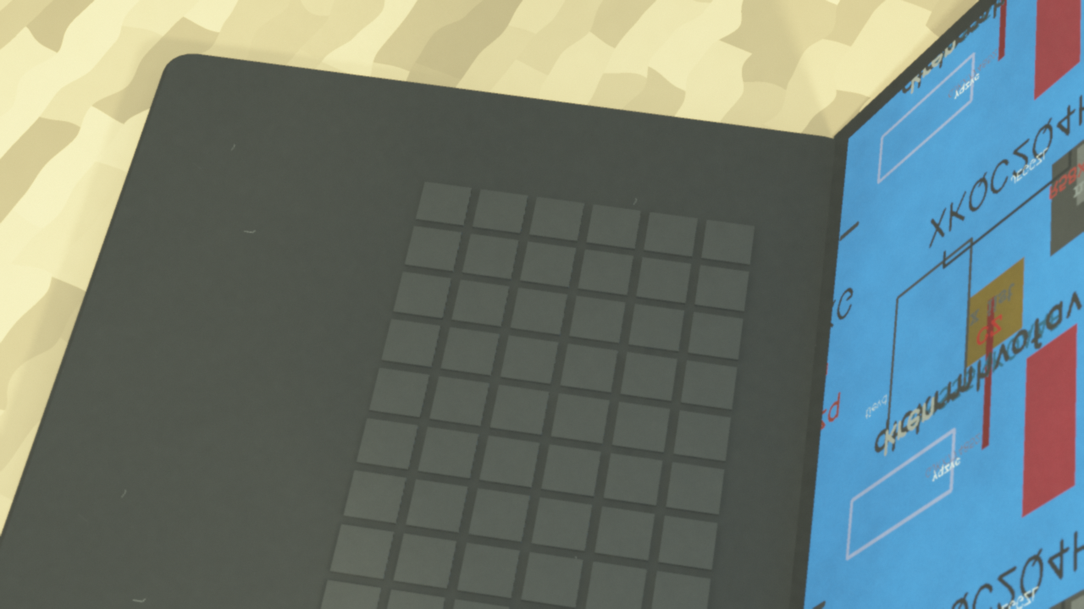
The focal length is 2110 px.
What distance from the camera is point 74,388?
65.8 cm

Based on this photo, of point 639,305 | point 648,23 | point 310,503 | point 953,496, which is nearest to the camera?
point 953,496

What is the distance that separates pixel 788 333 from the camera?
26.58 inches

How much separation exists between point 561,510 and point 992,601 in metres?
0.16

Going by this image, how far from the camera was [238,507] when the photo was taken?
2.082 feet

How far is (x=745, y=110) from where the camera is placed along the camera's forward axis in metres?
0.74

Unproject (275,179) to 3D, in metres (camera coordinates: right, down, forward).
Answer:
(-0.089, -0.042, 0.708)

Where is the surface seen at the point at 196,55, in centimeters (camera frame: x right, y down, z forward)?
(-12.1, -8.7, 73.9)

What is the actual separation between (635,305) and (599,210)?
4.0 cm

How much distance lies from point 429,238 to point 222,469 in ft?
0.35

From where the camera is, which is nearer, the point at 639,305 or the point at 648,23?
the point at 639,305

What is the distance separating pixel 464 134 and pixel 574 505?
150 mm

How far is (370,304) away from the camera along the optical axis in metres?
0.68

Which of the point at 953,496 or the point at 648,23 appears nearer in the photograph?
the point at 953,496

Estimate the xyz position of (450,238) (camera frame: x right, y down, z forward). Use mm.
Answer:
(-30, -22, 694)

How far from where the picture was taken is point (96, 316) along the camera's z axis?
674mm

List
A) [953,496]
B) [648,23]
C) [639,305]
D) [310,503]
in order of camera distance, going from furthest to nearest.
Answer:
[648,23], [639,305], [310,503], [953,496]

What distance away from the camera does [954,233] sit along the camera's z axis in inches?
24.20

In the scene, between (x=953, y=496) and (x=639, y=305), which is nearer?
(x=953, y=496)

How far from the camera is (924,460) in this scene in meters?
0.58

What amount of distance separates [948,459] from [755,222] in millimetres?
155

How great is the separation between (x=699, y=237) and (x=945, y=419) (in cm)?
14.4

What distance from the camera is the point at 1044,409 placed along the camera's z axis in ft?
1.75
